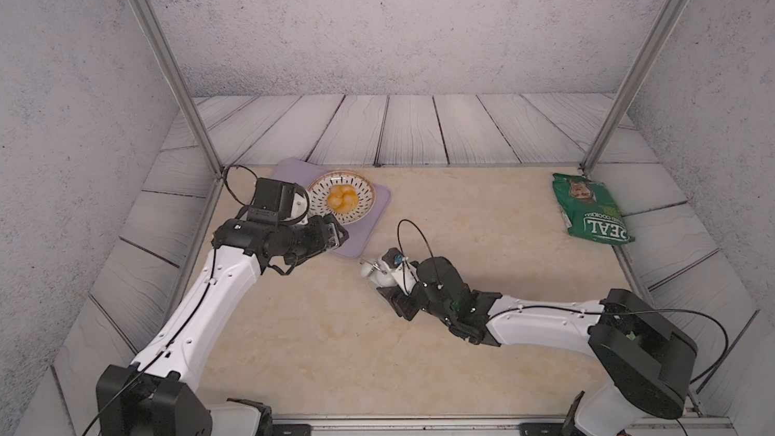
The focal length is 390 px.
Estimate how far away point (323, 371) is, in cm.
84.2
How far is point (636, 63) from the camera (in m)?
0.99
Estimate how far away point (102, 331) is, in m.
0.77
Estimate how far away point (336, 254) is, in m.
1.00
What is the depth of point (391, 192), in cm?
116.9
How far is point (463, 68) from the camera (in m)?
1.02
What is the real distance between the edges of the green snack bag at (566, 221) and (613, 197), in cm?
18.6
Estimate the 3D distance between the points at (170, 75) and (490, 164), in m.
0.95
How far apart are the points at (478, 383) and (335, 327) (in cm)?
33.5
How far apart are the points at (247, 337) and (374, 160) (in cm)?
63.5
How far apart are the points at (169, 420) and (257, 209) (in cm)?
30.5
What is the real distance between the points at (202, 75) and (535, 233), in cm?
98.7
